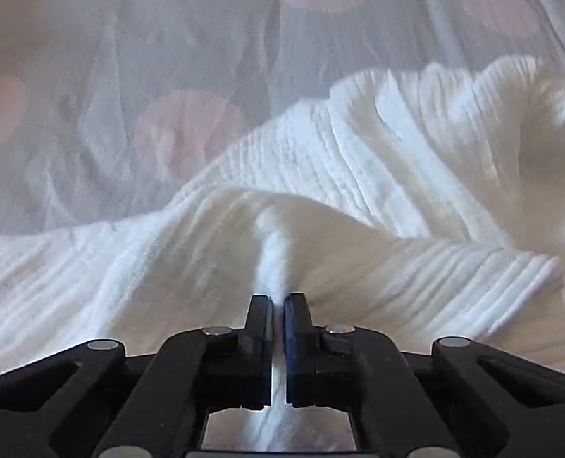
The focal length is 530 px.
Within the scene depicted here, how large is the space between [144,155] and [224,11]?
0.472 ft

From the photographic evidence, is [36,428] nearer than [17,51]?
Yes

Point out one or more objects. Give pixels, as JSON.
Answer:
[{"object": "white crinkled garment", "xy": [455, 191]}]

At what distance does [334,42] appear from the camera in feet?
1.16

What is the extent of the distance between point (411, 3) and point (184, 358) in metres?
0.37

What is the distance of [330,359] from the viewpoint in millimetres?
103

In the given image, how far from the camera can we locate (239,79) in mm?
330

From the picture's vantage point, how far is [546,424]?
66 millimetres

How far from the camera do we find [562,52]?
1.185 feet

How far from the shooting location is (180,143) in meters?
0.30

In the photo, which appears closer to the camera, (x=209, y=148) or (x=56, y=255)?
(x=56, y=255)

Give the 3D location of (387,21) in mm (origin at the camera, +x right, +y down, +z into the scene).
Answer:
(79, -154, 366)

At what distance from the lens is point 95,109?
0.32 meters

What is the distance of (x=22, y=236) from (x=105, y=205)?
0.05 metres

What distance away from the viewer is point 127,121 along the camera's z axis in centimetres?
31.0

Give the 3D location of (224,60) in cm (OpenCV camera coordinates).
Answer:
(-3.9, -11.3, 34.0)

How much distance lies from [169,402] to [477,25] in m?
0.39
